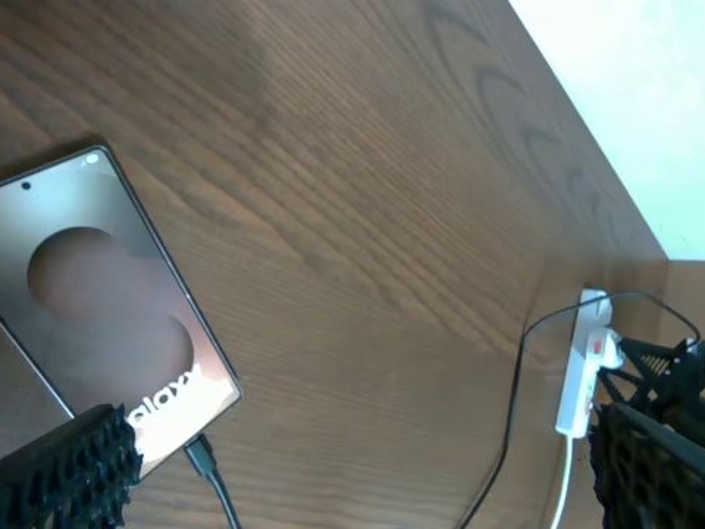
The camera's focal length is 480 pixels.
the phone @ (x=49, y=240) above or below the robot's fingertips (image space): Above.
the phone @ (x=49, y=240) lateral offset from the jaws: Left: 0.14 metres.
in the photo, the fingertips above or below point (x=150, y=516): Above.
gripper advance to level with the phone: 0.13 metres.
